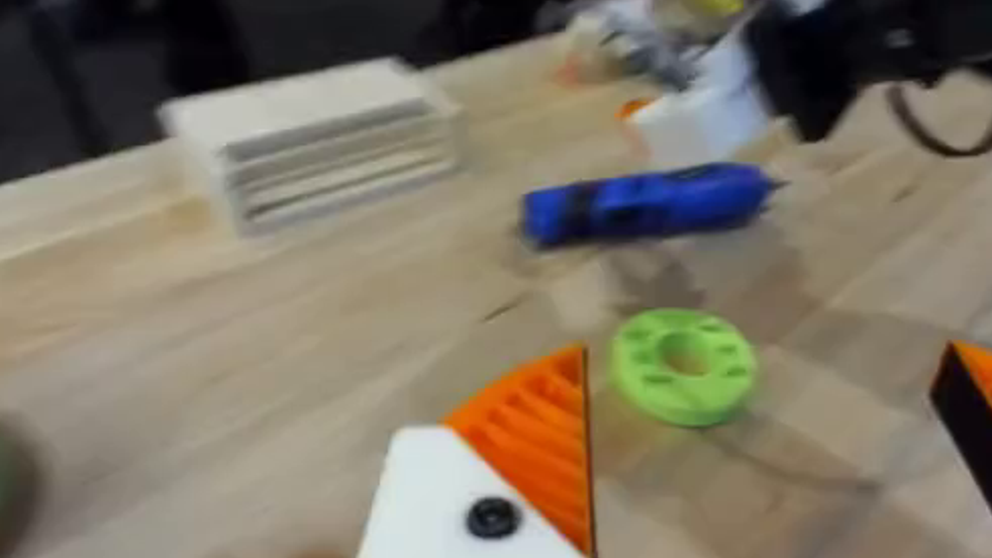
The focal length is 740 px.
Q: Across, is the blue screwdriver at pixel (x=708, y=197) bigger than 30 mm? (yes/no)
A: yes
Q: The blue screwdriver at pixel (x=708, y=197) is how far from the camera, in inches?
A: The depth is 21.8 in.
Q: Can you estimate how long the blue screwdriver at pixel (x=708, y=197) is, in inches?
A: Around 7.9 in long.
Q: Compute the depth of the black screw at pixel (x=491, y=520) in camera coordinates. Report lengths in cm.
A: The black screw at pixel (x=491, y=520) sits about 11.5 cm away.
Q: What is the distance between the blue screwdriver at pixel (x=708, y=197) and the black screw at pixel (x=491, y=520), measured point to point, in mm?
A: About 471 mm apart.
